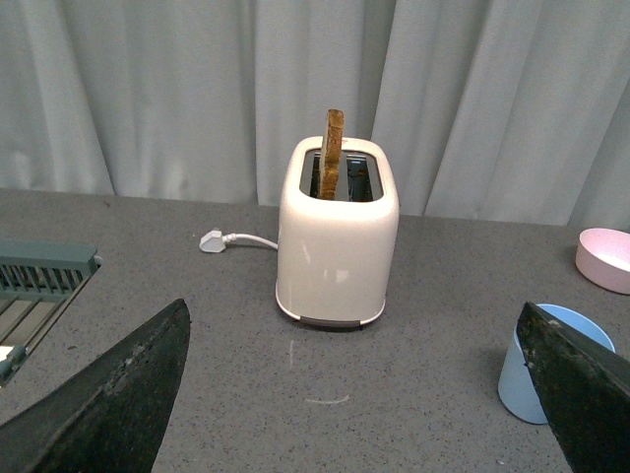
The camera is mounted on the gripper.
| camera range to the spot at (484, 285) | 56.5 cm |
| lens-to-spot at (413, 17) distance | 54.9 cm |
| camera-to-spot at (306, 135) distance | 66.1 cm |
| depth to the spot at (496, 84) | 57.9 cm |
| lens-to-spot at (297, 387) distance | 40.6 cm |
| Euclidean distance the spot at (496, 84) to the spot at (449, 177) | 15.8 cm |
